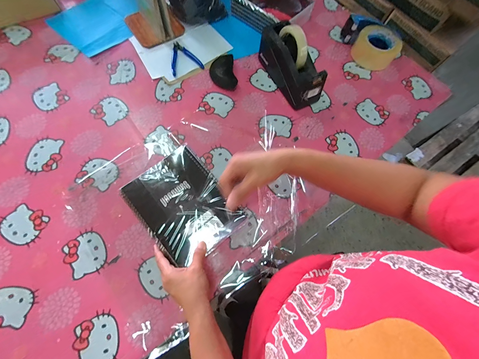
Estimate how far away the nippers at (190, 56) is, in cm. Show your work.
Endpoints: (175, 42), (175, 77)
Actual span ≈ 9.8 cm
Apparent span = 77 - 42 = 35 px
Focal length ≈ 220 px
Depth = focal length * actual span / apparent span = 220 * 9.8 / 35 = 61.6 cm
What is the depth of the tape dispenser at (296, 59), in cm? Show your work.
Endpoints: (269, 25), (313, 103)
Actual span ≈ 22.1 cm
Apparent span = sqrt((313 - 269)^2 + (103 - 25)^2) = 90 px
Depth = focal length * actual span / apparent span = 220 * 22.1 / 90 = 54.0 cm
